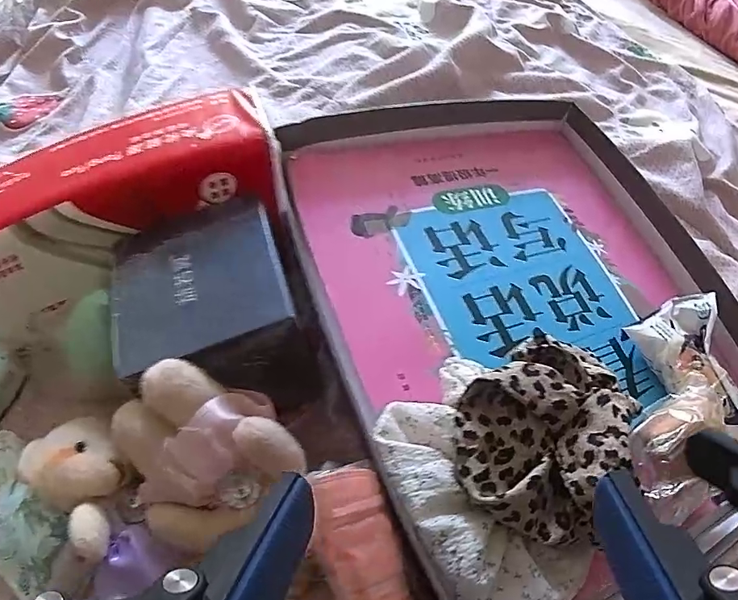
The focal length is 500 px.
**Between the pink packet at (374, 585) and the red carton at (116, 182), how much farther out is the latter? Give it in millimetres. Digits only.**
51

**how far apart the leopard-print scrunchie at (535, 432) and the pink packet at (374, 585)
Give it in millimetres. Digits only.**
83

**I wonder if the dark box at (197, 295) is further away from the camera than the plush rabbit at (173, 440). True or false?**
true

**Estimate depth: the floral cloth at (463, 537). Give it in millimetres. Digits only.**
162

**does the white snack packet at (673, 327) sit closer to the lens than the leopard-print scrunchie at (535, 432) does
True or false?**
false

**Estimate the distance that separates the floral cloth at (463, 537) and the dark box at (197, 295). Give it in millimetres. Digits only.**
135

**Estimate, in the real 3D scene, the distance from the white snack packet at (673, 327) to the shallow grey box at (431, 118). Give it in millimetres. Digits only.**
203

